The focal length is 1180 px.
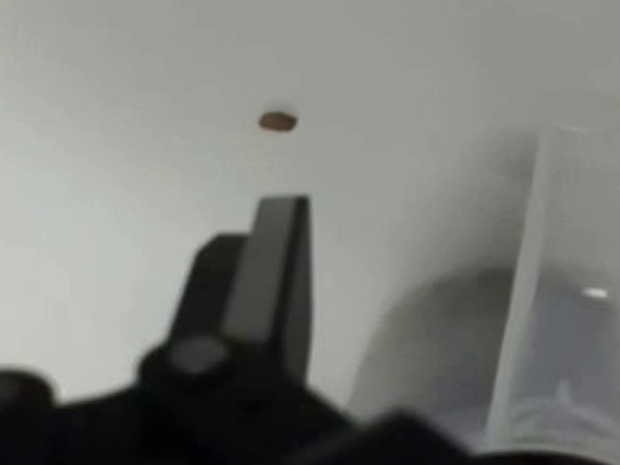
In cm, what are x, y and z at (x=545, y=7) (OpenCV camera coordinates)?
(5.2, -4.9, 25.2)

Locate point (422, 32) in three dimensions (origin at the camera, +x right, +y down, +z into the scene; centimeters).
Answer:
(2.5, -4.5, 25.8)

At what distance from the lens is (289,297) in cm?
13.2

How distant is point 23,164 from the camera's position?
0.284 meters

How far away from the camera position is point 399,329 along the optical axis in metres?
0.288

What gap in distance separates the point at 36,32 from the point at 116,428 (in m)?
0.171

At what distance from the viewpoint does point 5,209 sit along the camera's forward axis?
290 mm

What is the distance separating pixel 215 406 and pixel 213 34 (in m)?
0.164

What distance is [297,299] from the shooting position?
0.134 meters

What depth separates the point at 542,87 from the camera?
0.259m

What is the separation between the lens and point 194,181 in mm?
281

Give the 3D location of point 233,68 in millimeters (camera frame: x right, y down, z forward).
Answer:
(-17, -38, 268)

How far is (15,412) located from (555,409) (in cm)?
11.2

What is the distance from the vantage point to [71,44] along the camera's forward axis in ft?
0.887

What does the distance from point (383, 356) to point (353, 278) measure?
21mm

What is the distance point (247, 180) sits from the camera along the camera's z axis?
0.279 meters
